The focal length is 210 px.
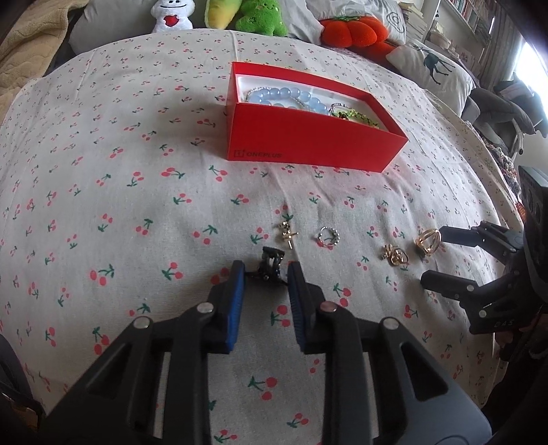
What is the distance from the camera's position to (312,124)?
15.1 centimetres

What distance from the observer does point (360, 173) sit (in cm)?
20.7

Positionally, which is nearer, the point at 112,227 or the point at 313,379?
the point at 313,379

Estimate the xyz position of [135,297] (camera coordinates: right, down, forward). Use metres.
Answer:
(-0.074, 0.047, 0.097)

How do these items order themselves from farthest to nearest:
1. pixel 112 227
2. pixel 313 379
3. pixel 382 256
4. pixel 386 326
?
pixel 382 256
pixel 112 227
pixel 313 379
pixel 386 326

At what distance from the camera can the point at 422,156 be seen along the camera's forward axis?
26.6cm

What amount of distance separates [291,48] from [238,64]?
261mm

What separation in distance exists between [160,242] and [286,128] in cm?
12.1

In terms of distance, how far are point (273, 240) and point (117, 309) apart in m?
0.109

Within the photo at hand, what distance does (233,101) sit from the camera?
147 mm

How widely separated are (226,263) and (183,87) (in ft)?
0.752

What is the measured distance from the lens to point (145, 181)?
13.7 cm

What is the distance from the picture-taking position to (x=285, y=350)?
0.098m

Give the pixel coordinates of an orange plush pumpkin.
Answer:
(352, 30)

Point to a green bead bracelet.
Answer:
(356, 116)

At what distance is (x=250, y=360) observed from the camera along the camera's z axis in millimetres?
92

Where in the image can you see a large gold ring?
(427, 241)

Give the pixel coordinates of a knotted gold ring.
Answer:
[393,257]

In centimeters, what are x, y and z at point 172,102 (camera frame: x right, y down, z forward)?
(-10.6, -13.1, 20.1)

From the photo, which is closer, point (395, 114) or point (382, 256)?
point (382, 256)

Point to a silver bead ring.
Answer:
(328, 236)

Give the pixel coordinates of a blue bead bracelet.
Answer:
[284,97]

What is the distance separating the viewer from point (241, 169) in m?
0.168
